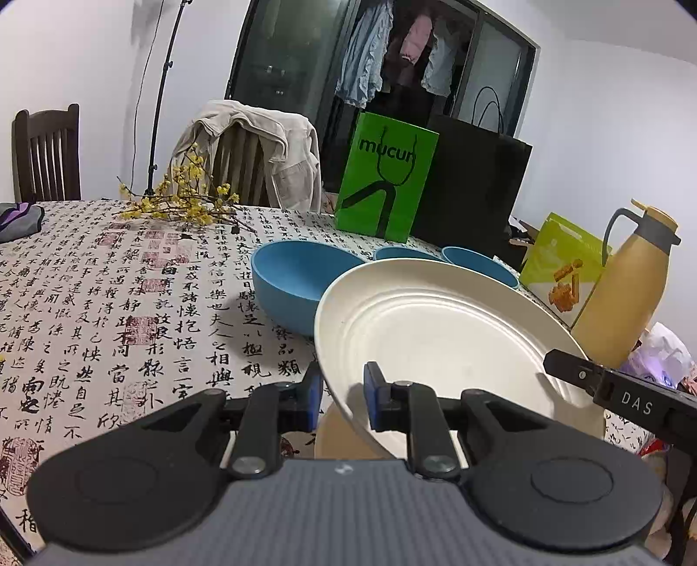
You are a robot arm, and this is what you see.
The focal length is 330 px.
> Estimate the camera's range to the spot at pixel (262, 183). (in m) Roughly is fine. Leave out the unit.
1.3
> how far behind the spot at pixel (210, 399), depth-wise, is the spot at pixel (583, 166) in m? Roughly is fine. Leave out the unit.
2.1
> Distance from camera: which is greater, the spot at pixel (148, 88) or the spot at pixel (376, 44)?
spot at pixel (376, 44)
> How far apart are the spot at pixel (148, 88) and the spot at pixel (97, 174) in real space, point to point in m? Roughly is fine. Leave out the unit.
0.5
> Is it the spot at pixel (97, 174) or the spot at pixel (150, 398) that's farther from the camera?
spot at pixel (97, 174)
